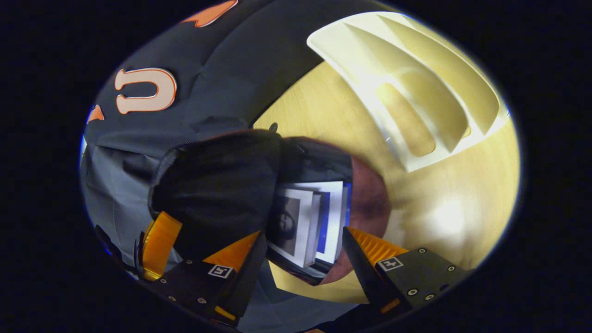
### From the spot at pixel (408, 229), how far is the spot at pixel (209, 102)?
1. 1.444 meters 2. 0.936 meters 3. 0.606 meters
3. 0.606 meters

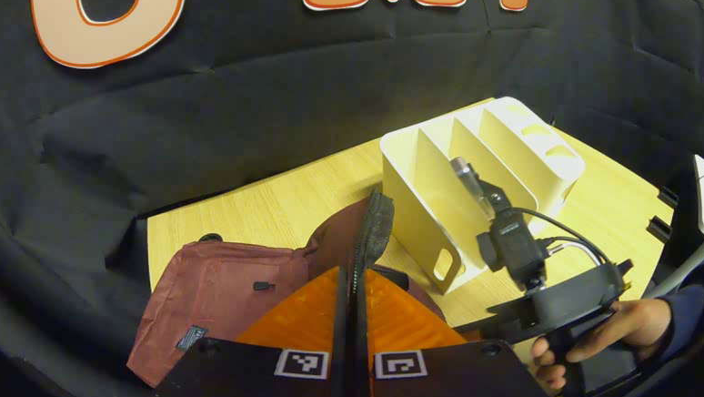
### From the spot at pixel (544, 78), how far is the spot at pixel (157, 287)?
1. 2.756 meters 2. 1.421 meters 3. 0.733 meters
2. 1.421 meters

